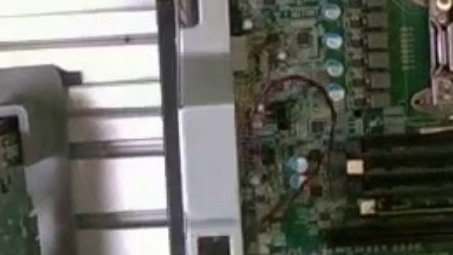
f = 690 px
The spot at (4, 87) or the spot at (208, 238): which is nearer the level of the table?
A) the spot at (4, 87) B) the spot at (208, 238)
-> A)
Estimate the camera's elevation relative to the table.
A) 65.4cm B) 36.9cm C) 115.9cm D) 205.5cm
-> B)
